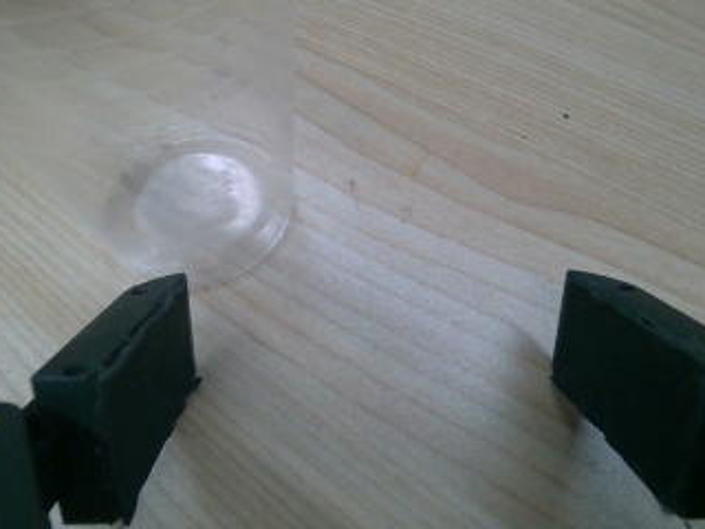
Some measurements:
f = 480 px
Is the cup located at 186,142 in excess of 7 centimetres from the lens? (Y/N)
Y

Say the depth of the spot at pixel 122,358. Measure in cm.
6.1 centimetres

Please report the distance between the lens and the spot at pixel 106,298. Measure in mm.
108 millimetres

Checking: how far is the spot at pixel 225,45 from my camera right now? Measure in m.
0.154 metres

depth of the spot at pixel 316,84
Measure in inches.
5.7 inches

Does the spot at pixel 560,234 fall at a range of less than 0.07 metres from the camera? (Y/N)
N

